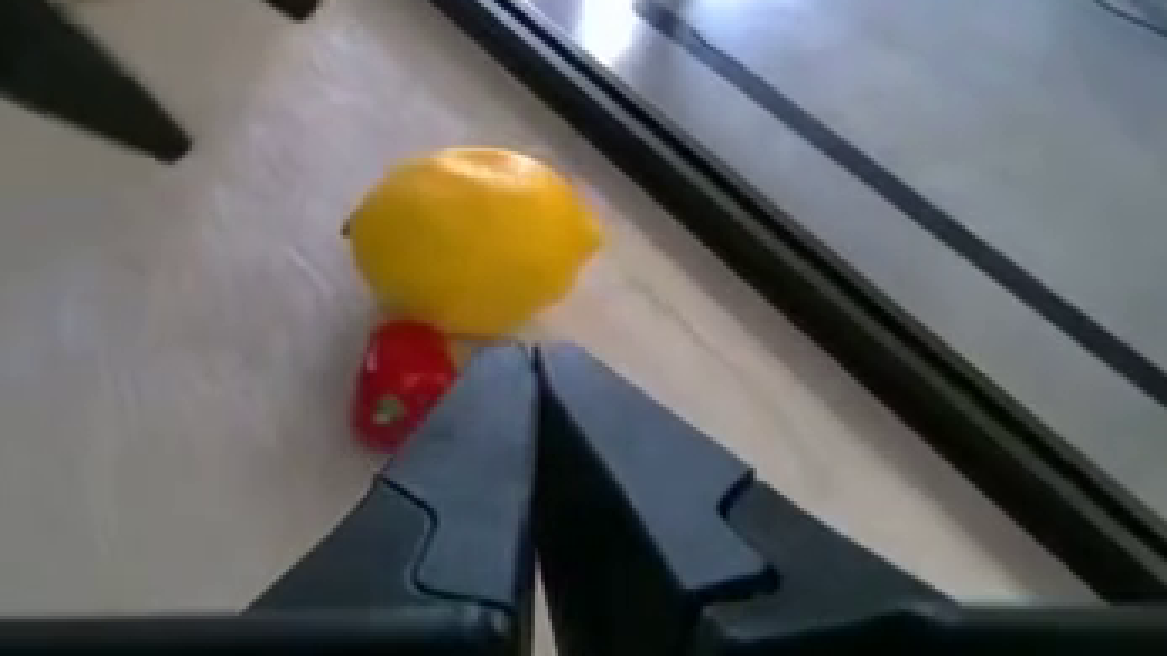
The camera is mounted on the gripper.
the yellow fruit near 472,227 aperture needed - 62 mm.
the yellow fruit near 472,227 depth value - 299 mm.
